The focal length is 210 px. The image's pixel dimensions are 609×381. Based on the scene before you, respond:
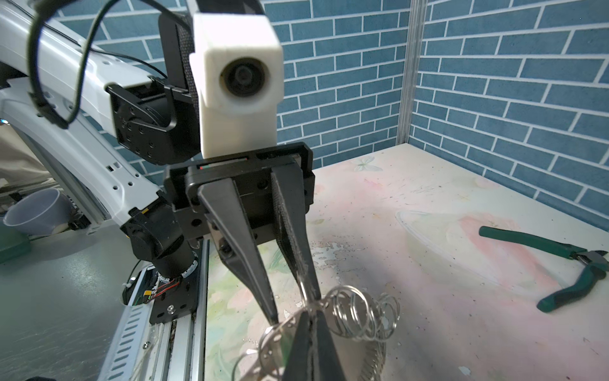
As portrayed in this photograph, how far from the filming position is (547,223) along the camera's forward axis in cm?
42.5

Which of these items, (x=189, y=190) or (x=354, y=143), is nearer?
(x=189, y=190)

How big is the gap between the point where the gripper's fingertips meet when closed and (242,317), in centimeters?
29.9

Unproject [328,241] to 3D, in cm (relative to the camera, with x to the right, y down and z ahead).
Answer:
(3.9, 8.3, 45.0)

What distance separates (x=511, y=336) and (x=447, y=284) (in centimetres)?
8.8

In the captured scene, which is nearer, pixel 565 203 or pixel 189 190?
pixel 189 190

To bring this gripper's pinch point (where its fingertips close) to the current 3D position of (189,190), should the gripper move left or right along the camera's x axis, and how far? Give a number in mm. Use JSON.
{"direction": "left", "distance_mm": 70}

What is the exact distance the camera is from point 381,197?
55.5 centimetres

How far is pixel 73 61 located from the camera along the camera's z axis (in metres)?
0.205

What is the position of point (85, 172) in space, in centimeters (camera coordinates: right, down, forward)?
(-30.7, -3.4, 29.3)

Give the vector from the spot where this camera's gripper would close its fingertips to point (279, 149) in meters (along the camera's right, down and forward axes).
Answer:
(-0.021, -0.085, 0.068)

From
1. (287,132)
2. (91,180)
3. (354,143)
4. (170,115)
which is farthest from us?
(354,143)

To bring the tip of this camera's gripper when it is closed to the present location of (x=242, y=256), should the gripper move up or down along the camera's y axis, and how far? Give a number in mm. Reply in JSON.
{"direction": "up", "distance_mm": 23}

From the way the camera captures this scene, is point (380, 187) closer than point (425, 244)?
No

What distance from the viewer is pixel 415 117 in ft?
2.577

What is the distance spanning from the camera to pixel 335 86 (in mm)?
679

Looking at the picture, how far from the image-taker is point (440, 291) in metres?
0.340

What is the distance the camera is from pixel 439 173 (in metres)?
0.612

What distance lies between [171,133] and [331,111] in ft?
1.946

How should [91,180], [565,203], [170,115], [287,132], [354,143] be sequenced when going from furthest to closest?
1. [354,143]
2. [287,132]
3. [565,203]
4. [91,180]
5. [170,115]

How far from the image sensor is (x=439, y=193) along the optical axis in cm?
53.7

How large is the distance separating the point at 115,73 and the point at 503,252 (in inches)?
23.66

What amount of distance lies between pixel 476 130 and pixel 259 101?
69.9cm

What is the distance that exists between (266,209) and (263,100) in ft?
0.263

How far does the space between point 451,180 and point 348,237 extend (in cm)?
34.6

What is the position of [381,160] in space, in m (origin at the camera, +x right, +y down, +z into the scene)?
(0.239, -0.120, 0.714)

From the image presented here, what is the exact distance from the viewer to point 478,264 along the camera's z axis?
0.370 metres
